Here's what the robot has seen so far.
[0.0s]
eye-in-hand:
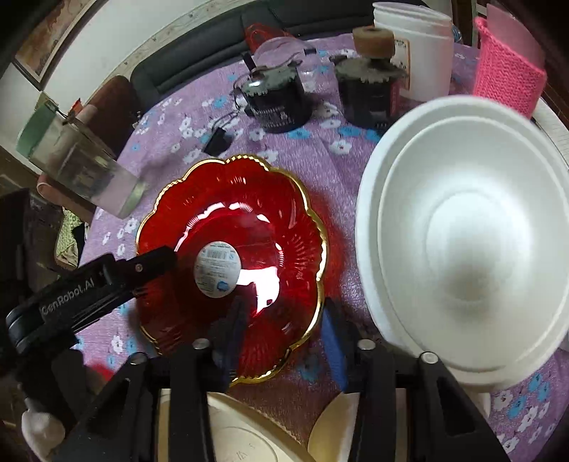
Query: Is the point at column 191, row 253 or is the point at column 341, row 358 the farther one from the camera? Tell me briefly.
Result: The point at column 191, row 253 is further.
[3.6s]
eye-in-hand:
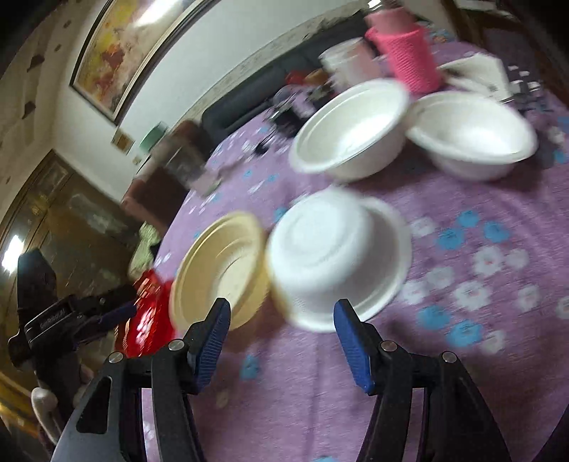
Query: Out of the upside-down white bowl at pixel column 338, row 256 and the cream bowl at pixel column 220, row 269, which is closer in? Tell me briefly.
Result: Should be the upside-down white bowl.
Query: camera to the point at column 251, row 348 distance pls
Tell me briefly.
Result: It's 190 mm away.
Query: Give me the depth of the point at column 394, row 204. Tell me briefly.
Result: That's 178 mm.
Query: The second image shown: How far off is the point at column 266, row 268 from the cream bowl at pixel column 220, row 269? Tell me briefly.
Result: Approximately 117 mm.
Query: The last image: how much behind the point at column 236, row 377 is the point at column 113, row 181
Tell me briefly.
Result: Looks like 2174 mm.
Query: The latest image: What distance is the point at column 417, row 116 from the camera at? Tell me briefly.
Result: I'd say 155 mm.
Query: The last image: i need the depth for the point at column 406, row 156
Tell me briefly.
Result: That's 193 mm.
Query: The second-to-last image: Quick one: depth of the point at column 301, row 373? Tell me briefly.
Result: Around 120 mm.
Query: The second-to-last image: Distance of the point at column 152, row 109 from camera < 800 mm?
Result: yes
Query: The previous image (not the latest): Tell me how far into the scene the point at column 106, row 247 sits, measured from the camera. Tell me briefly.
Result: It's about 243 mm away.
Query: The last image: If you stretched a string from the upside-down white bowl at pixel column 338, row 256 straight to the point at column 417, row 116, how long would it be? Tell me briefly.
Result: The distance is about 164 mm.
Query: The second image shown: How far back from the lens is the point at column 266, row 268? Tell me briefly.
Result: I'd estimate 188 mm.
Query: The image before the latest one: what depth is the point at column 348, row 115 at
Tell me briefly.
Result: Around 166 mm.
